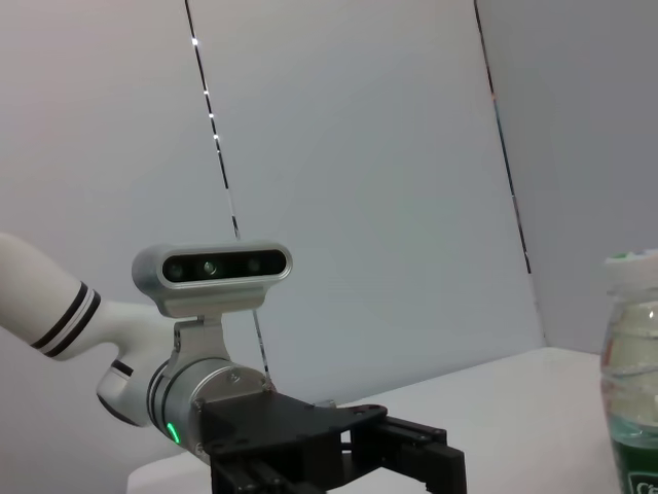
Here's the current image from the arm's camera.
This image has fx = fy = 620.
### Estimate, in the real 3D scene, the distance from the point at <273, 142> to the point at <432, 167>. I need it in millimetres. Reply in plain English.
The real-world distance between the point at <273, 142> and the point at <432, 167> is approximately 227 millimetres.

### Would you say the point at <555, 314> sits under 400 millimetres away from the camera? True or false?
false

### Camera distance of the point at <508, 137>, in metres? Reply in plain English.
The depth of the point at <508, 137> is 0.897 metres.

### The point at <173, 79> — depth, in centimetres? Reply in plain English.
Measured from the camera, the point at <173, 79> is 81.0 centimetres away.

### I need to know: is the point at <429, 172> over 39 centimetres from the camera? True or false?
true

